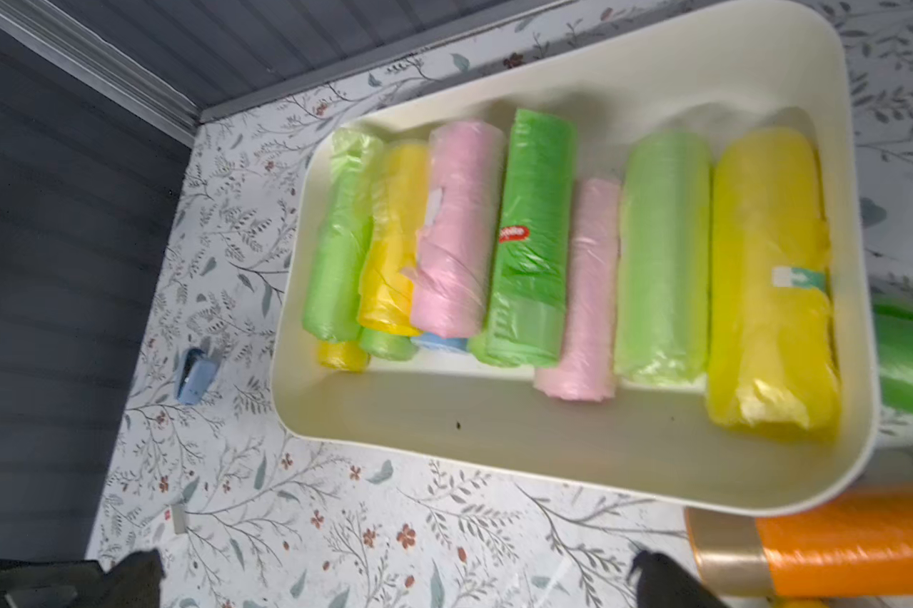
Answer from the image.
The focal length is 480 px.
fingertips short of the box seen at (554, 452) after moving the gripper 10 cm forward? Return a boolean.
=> True
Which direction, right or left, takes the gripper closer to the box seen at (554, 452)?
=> Right
